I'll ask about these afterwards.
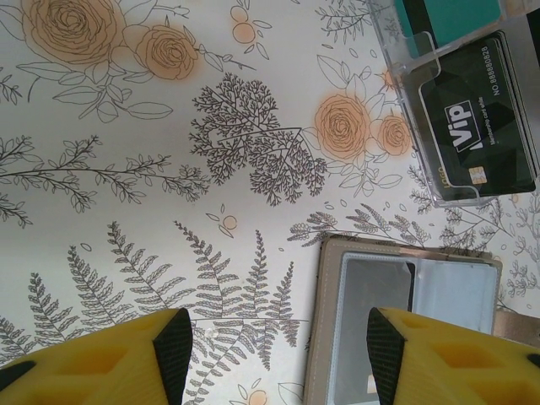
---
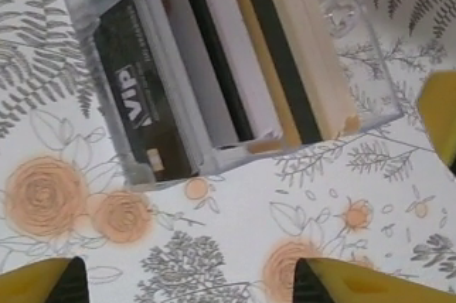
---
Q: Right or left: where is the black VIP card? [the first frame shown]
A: right
